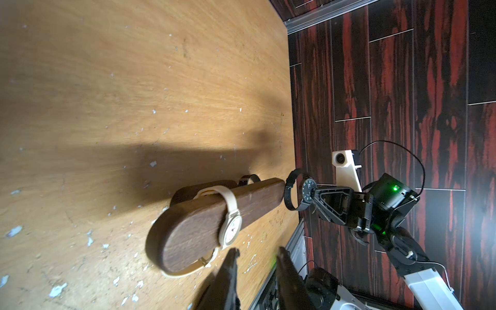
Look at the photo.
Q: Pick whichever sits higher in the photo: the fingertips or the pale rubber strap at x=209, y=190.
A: The pale rubber strap at x=209, y=190
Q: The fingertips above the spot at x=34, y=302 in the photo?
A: Yes
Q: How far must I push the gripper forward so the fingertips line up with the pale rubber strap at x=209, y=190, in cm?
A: Roughly 9.0 cm
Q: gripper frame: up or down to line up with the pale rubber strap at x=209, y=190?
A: Down
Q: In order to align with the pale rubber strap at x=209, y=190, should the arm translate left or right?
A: Left
